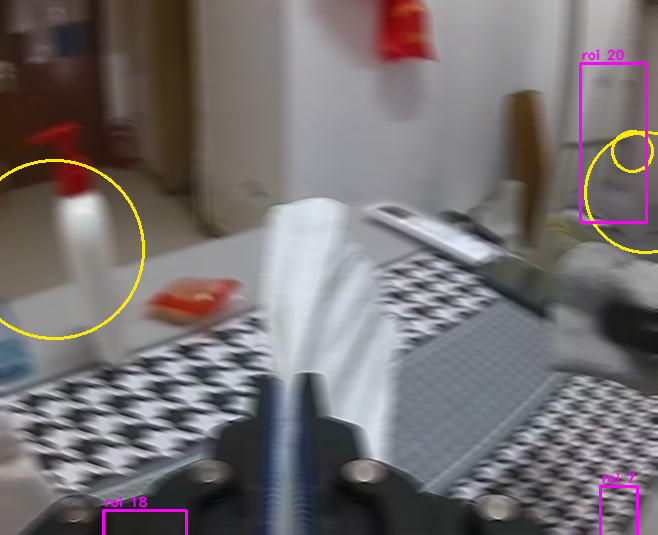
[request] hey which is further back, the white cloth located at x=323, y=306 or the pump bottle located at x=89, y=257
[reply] The pump bottle
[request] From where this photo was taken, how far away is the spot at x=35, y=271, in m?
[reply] Approximately 1.840 metres
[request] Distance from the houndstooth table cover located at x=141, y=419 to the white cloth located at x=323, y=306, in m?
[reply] Approximately 0.222 metres
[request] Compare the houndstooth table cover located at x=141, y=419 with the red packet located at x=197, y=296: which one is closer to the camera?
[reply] The houndstooth table cover
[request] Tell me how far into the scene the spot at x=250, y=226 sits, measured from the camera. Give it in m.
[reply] Approximately 1.817 metres
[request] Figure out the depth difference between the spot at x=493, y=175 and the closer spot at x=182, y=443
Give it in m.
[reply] Approximately 1.925 metres
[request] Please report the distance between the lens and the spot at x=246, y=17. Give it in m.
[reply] Approximately 1.371 metres
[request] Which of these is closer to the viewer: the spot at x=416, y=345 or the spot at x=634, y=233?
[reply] The spot at x=416, y=345
